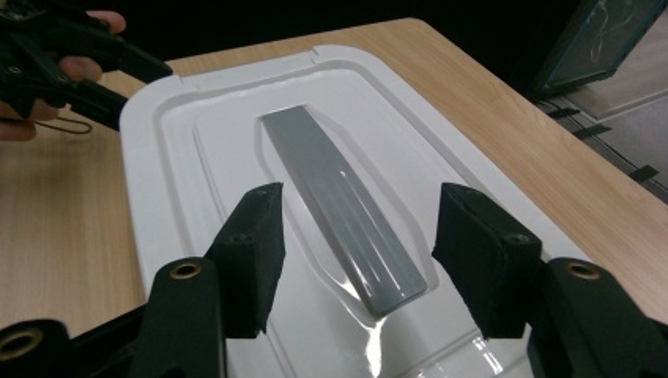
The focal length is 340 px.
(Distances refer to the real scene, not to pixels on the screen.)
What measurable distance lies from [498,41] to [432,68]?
0.954 meters

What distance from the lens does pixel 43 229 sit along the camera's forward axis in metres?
0.285

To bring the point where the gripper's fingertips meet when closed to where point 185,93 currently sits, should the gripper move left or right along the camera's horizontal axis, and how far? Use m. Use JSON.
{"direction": "left", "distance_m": 0.104}

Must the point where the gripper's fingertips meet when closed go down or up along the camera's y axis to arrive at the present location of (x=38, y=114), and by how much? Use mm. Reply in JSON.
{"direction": "up", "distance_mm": 61}

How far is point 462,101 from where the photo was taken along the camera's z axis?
0.435 m

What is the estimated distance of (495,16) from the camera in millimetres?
1168

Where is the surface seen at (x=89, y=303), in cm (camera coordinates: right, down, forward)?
(-17.9, 8.4, 25.0)

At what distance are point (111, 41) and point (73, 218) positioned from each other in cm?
15.2

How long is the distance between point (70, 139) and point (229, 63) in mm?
203

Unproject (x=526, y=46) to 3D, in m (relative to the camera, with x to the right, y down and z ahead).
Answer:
(0.690, -0.507, 1.210)

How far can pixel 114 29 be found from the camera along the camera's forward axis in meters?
0.302

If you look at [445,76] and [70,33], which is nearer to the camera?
[70,33]

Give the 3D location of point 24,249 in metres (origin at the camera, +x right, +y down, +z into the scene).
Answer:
(-0.247, 0.049, 0.273)

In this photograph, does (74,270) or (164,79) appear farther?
(74,270)

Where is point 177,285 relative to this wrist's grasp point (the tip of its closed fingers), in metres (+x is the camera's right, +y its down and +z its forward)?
(-0.037, 0.011, -0.050)

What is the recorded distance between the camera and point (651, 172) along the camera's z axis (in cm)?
131.3

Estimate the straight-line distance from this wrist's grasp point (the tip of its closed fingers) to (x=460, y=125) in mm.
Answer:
336

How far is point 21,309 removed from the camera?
0.244m

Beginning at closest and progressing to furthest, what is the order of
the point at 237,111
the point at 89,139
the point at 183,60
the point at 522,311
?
1. the point at 522,311
2. the point at 237,111
3. the point at 89,139
4. the point at 183,60

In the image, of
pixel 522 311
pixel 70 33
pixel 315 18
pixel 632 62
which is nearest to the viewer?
pixel 522 311

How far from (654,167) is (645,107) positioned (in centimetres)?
44.4

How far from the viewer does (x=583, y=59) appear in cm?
141.6

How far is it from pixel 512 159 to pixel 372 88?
0.216 m

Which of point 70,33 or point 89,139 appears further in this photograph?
point 89,139

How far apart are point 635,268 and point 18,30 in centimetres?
49.9

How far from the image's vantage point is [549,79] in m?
1.397

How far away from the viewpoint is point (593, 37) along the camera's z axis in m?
1.337
